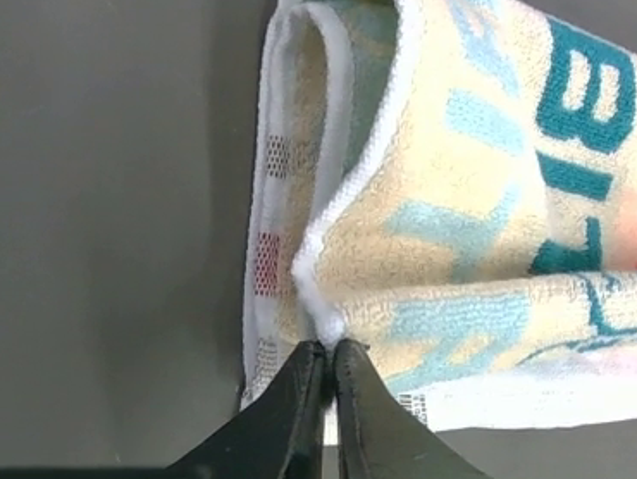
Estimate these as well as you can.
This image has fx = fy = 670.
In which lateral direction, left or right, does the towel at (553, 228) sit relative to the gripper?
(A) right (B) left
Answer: (A) right
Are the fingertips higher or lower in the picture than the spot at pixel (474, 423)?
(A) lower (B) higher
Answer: (B) higher
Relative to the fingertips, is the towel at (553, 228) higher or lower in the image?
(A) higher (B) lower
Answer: (A) higher
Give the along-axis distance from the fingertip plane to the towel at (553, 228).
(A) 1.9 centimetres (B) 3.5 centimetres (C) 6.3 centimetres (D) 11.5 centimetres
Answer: (C) 6.3 centimetres
